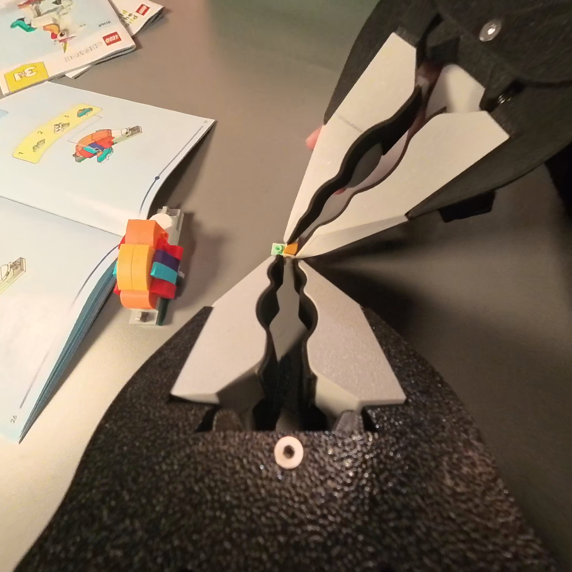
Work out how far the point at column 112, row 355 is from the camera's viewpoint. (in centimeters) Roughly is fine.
approx. 14 cm
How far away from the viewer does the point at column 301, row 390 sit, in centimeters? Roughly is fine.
approx. 13 cm
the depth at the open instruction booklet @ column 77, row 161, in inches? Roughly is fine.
approx. 7 in
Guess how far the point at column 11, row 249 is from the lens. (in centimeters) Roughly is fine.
approx. 15 cm
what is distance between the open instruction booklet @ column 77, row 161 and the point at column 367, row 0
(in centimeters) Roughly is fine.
approx. 33 cm
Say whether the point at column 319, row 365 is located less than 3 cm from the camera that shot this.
no
